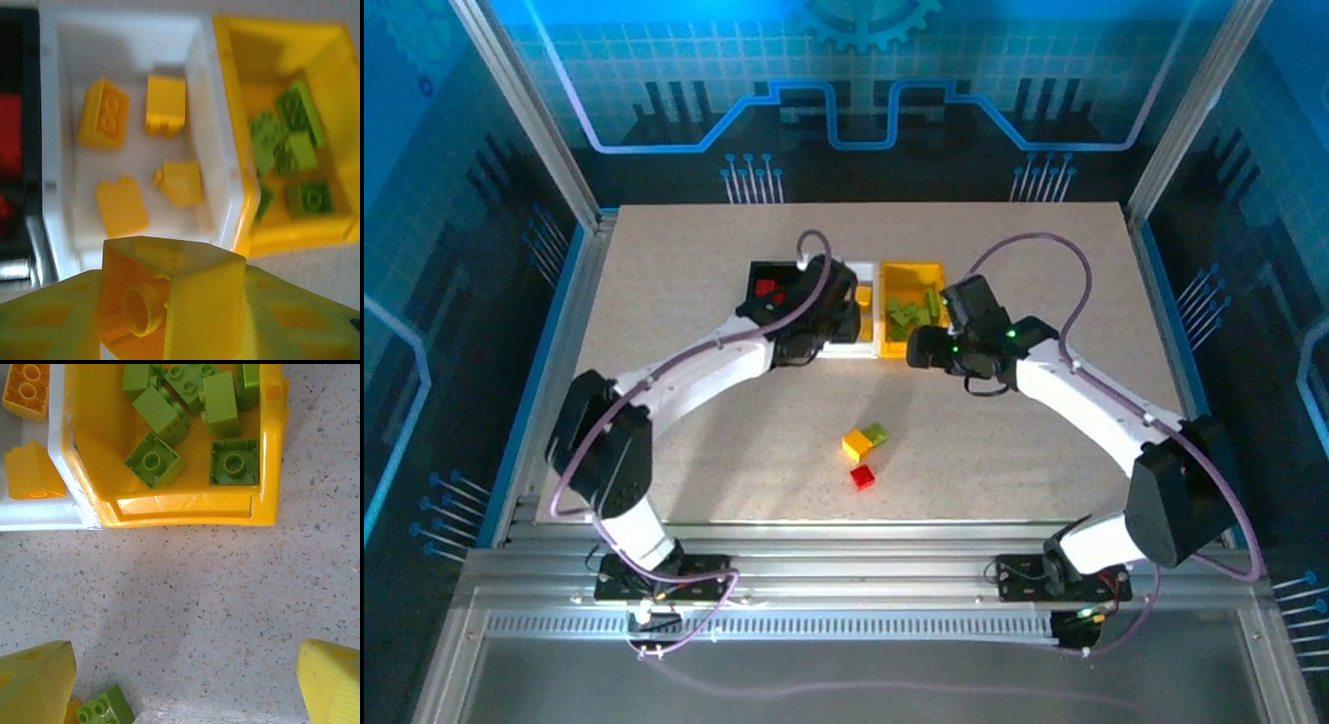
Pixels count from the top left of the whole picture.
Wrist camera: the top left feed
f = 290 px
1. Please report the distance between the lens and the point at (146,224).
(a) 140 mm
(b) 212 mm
(b) 212 mm
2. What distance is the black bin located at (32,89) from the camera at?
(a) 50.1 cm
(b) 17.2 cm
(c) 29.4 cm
(b) 17.2 cm
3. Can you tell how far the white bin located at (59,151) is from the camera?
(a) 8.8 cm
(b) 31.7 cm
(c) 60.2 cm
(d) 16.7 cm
(d) 16.7 cm
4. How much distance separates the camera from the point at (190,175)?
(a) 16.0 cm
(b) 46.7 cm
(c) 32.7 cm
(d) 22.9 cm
(d) 22.9 cm
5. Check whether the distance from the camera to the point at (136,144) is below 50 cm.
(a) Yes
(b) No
(a) Yes
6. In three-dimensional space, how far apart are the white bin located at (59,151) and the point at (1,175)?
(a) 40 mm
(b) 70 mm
(b) 70 mm
